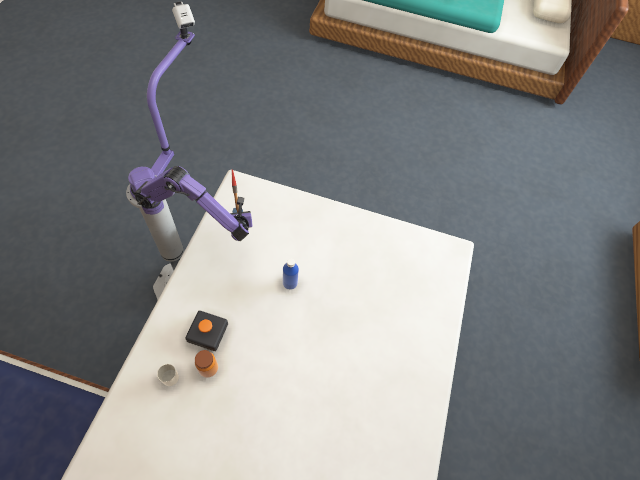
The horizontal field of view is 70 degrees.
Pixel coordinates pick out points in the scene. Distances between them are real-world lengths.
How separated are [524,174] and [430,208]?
0.83 meters

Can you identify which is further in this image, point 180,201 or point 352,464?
point 180,201

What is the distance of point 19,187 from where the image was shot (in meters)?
3.03

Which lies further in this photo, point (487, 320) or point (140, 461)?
point (487, 320)

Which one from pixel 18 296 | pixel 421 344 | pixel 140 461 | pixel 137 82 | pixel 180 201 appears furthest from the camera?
pixel 137 82

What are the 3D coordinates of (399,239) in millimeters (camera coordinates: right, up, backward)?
(374, 2, -2163)

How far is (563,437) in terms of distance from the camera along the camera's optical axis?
249.0 centimetres

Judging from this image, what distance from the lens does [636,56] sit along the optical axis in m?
4.26

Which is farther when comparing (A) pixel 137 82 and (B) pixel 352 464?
(A) pixel 137 82

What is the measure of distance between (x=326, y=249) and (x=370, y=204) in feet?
3.79

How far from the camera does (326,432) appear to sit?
1710mm

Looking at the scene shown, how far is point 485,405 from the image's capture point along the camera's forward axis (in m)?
2.54

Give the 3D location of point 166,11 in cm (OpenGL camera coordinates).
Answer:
(-135.7, 202.1, -407.1)

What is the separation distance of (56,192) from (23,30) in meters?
1.77

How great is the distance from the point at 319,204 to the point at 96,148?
1.93m

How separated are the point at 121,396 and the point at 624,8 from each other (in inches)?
146.25

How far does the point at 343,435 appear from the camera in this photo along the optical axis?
171.0 cm

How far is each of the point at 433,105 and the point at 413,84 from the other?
0.27m

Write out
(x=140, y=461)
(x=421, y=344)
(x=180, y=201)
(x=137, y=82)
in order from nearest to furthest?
(x=140, y=461), (x=421, y=344), (x=180, y=201), (x=137, y=82)

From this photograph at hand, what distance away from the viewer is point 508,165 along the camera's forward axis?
3.46 meters

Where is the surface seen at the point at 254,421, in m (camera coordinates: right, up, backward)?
(-0.243, -0.674, -1.711)

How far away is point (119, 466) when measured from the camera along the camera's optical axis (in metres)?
1.60

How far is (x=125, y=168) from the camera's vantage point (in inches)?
124.94
